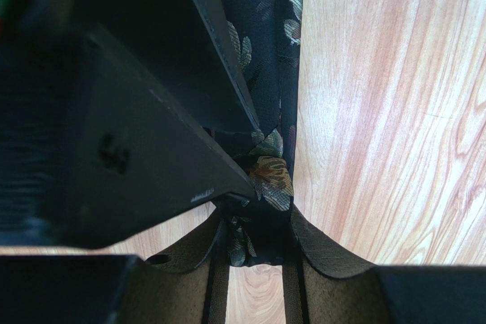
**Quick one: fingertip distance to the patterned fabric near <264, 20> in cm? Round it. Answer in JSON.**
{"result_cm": 8}

